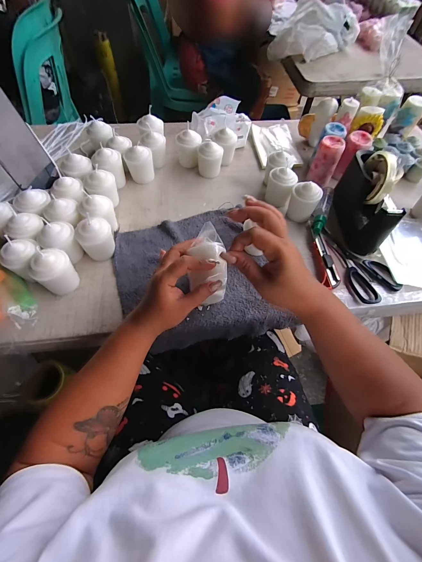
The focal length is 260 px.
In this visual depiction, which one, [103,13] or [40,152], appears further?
[103,13]

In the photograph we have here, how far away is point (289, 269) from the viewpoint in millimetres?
273

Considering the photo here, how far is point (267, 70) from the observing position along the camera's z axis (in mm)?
1550

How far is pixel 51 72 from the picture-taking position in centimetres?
103.2

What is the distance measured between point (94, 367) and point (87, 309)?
0.424 feet

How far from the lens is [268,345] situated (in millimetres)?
562

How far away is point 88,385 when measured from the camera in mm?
308

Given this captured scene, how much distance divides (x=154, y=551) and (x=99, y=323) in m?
0.297

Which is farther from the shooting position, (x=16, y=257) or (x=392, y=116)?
(x=392, y=116)

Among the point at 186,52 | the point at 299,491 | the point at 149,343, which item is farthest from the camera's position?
the point at 186,52

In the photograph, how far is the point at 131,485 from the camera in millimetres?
225

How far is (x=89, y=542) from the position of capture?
18.9 centimetres

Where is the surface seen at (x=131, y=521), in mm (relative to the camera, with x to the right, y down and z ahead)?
(-62, 187, 199)

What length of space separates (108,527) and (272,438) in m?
0.159

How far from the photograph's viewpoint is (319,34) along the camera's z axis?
2.955 ft

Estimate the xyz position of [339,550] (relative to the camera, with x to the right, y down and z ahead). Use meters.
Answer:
(0.086, 0.180, 0.172)

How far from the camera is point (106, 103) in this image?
161.9 cm

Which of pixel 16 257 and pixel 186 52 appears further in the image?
pixel 186 52

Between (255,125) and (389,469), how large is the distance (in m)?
0.744

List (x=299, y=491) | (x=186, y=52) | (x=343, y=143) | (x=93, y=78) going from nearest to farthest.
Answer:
(x=299, y=491)
(x=343, y=143)
(x=186, y=52)
(x=93, y=78)

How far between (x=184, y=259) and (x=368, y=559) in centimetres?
29.3

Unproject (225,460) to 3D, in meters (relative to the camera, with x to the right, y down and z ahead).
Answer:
(0.014, 0.172, 0.245)

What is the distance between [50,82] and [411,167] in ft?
4.318
